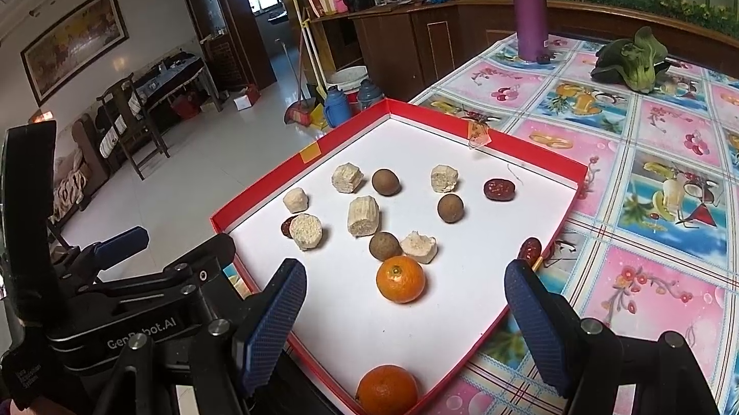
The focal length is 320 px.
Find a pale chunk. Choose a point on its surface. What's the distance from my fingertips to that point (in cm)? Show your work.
Where the fingertips would meet: at (407, 265), depth ~ 12.9 cm
Pale chunk: at (306, 231), depth ~ 24.8 cm
Ahead = object depth - fingertip depth = 24.8 - 12.9 = 11.9 cm
Right of the fingertips ~ -8.2 cm
Down from the fingertips ~ 0.7 cm
Total distance = sqrt(ahead**2 + right**2 + down**2) = sqrt(11.9**2 + (-8.2)**2 + 0.7**2) = 14.5 cm
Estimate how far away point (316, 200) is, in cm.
30.5
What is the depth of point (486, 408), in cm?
14.3
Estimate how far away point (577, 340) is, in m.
0.067
